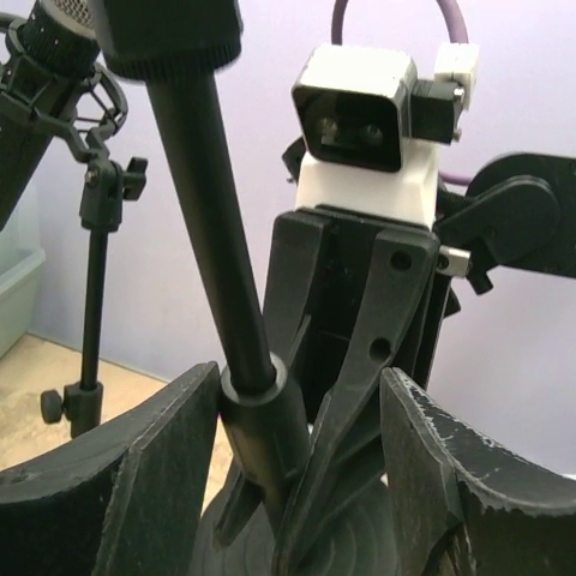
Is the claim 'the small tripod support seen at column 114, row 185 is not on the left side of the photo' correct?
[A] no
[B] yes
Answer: [A] no
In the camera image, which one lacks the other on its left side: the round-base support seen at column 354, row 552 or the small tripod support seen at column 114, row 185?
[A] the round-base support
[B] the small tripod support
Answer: [B] the small tripod support
